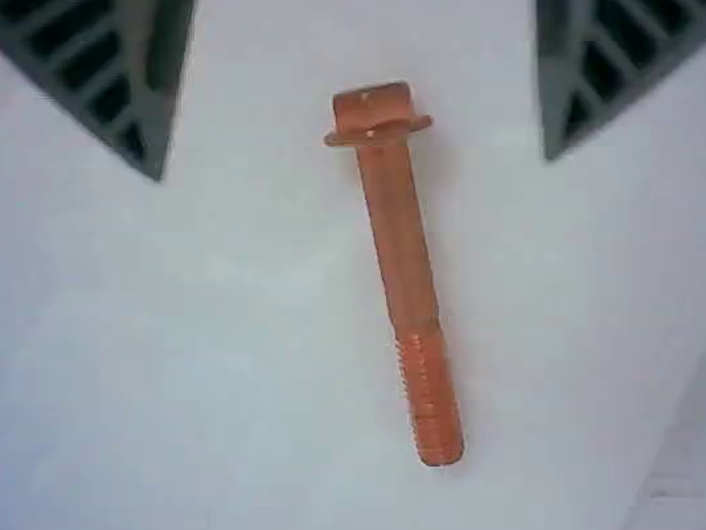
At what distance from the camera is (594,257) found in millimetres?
262

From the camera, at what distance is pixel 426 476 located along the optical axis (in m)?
0.24

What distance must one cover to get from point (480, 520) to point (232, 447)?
0.10m

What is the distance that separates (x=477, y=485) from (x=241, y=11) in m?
0.22

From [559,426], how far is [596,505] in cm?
3.5

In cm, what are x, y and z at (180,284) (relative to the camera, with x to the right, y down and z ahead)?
(-6.9, 0.8, 23.8)

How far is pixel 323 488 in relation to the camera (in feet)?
0.78

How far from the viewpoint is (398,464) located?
24.2cm

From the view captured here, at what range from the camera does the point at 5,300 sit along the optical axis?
8.95 inches

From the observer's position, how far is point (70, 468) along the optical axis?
0.23m

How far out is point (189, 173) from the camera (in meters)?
0.24

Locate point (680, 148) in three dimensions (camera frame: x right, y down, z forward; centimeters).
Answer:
(14.1, -5.0, 26.9)

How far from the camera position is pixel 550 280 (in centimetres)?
25.8

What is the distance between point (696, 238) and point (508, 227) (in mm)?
82

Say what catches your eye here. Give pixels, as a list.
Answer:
- copper bolt [398, 275]
